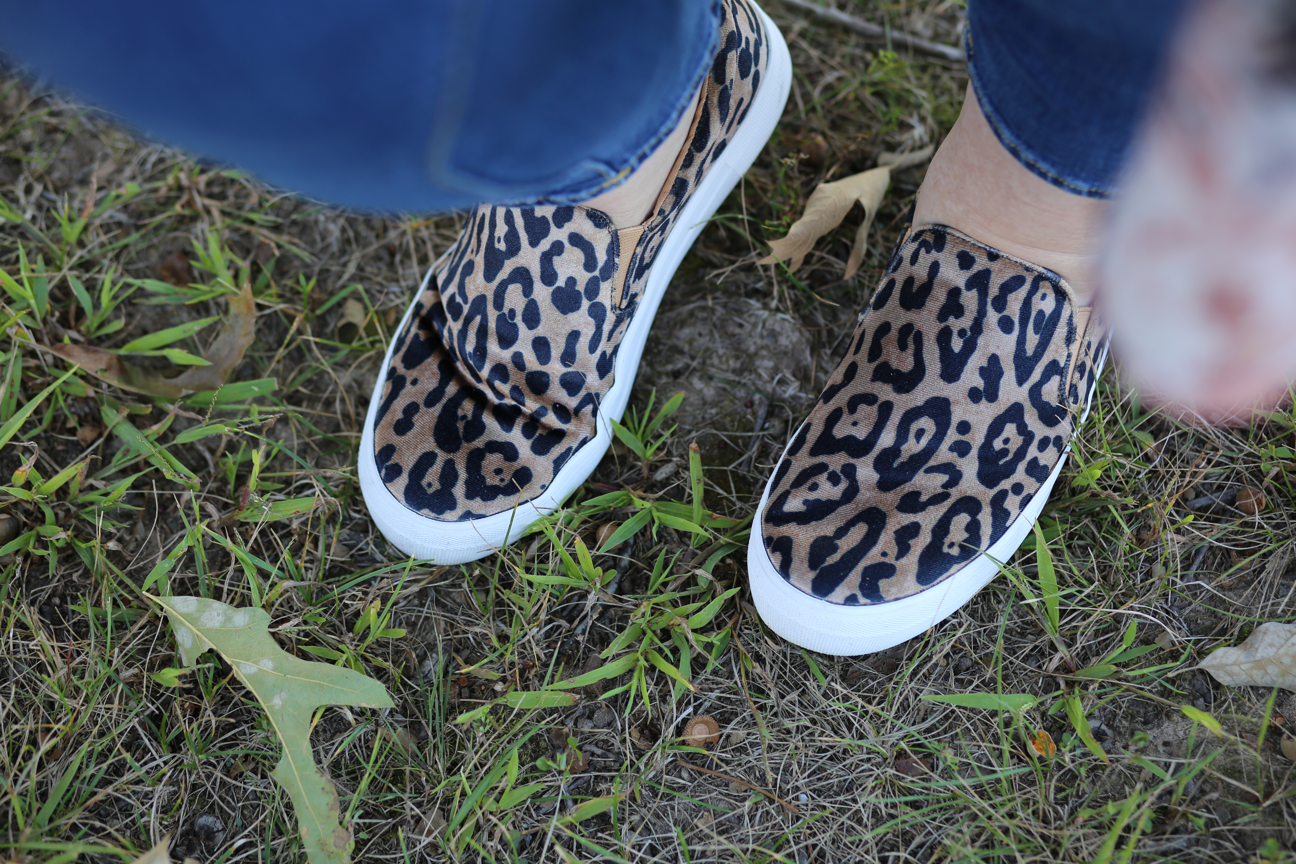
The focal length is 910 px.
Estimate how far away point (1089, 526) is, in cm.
34.1
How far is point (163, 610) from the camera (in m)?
0.334
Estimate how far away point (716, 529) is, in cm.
34.7
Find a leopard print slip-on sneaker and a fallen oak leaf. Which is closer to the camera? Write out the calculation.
Leopard print slip-on sneaker: pixel (923, 447), depth ≈ 31.5 cm
Fallen oak leaf: pixel (187, 378), depth ≈ 37.5 cm
Comparison: 31.5 < 37.5
Closer: leopard print slip-on sneaker
